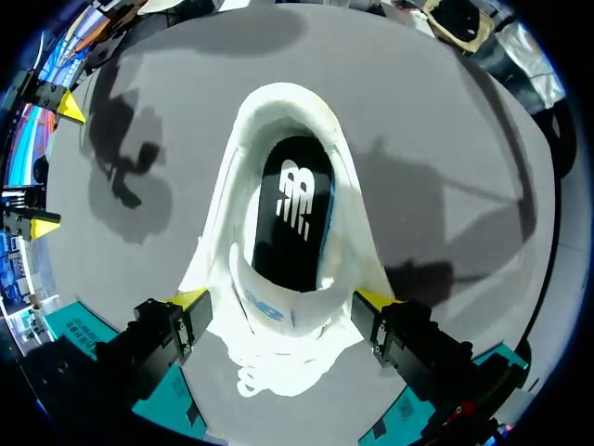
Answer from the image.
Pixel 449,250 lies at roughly 18.5 cm from the camera.
